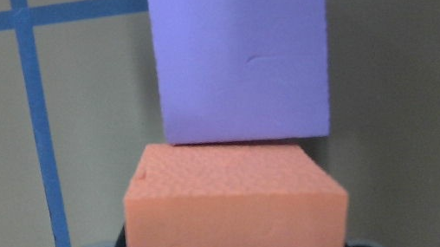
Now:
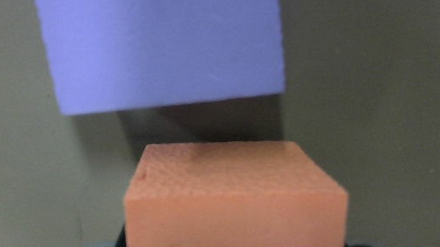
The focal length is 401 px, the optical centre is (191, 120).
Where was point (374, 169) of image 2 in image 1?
[377, 205]
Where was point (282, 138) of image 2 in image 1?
hidden
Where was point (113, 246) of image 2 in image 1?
on the gripper
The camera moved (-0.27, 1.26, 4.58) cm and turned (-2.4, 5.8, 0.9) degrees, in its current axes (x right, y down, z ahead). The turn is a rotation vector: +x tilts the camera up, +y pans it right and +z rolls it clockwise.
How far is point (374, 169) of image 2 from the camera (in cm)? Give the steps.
Same point in image 1: (377, 205)
Lens distortion: small
With the camera's turn undone = (377, 205) rotated by (2.4, -5.8, -0.9) degrees = (330, 182)
Shift in x = 330 − 374 = -44 px
Pixels from centre = 330 − 191 = 139 px
Depth = (focal length × move right − pixels from centre × move ahead) ÷ shift = (401 × (-0.27) − 139 × 4.58) ÷ (-44) = (-108.27 − 636.62) ÷ (-44) = -744.89 ÷ (-44) = 16.9 cm
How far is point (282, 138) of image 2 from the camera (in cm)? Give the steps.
Same point in image 1: hidden, so can't triangulate
Depth ≈ 16.4 cm
